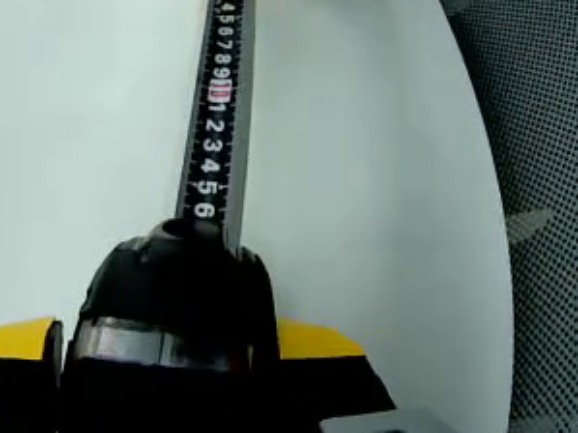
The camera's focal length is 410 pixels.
Query: How far back from the lens is the point at (447, 244)? Round it.
Result: 20 centimeters from the camera.
Query: Which is further off, the point at (335, 188) or the point at (364, 4)?
Result: The point at (364, 4), it's more distant.
Query: distance from camera to the point at (217, 134)? Round it.
Result: Roughly 19 centimeters.
Query: Depth to the point at (33, 107), please. Round it.
Result: Approximately 18 centimeters.
Query: So how far away from us is the point at (2, 190) in this picture? Round it.
Result: Close to 16 centimeters.
